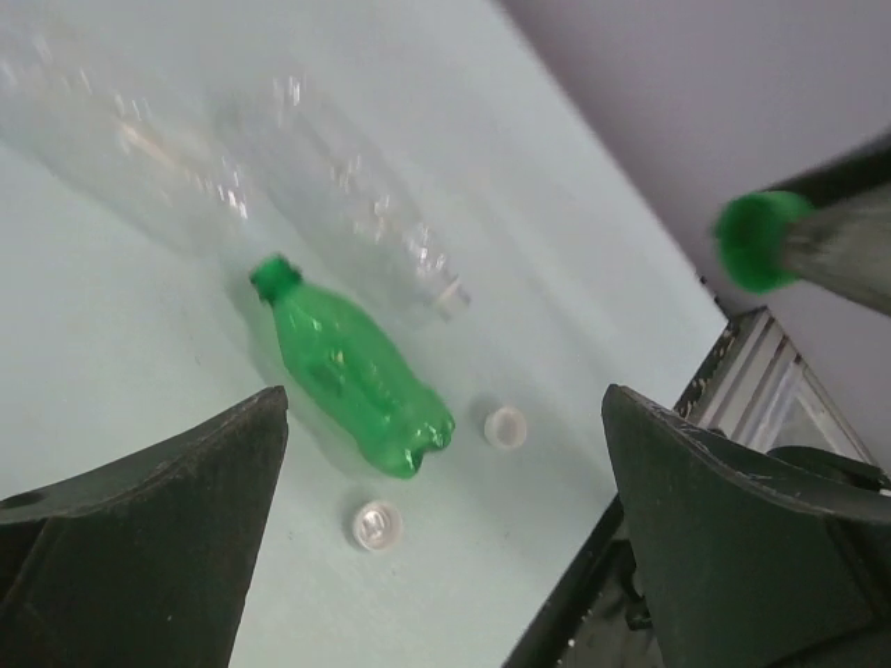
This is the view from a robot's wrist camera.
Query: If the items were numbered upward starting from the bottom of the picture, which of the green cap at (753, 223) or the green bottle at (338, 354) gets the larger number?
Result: the green cap
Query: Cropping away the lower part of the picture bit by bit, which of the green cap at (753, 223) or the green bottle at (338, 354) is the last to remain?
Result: the green cap
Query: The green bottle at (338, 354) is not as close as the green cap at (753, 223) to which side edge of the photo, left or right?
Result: right
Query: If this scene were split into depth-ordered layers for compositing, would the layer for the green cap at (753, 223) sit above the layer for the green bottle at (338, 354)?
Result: yes
